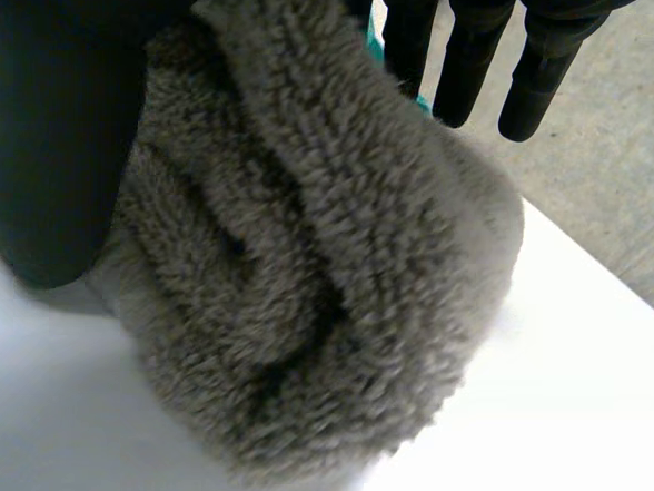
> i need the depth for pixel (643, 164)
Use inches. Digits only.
23
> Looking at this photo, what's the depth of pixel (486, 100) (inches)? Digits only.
30
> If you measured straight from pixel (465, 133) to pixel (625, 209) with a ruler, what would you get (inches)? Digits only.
12
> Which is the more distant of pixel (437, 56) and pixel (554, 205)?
pixel (437, 56)
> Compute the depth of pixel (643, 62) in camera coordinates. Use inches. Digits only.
24
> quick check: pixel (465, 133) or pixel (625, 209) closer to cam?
pixel (625, 209)
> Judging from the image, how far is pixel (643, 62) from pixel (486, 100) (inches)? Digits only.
9
